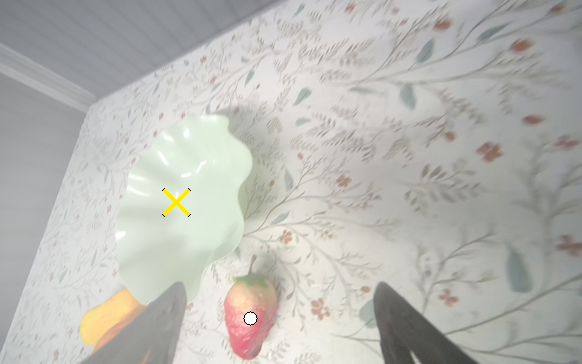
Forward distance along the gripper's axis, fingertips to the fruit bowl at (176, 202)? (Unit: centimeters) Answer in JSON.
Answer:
{"answer_cm": 21.8}
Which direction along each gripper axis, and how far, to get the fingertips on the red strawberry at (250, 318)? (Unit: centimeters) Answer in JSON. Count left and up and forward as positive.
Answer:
{"left_cm": 2.6, "up_cm": -10.3, "forward_cm": 5.0}
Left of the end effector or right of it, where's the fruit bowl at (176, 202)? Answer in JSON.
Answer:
{"answer": "left"}
